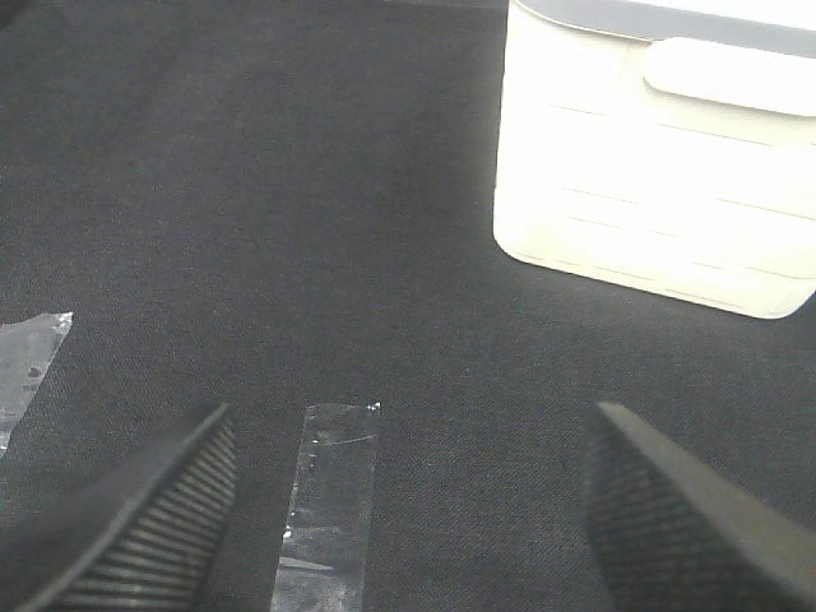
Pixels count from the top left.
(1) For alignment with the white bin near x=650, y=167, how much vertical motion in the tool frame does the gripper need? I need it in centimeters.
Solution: up by 0.7 centimetres
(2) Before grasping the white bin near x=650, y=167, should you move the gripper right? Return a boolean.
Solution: true
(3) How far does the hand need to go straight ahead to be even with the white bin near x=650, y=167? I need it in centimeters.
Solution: around 24.4 centimetres
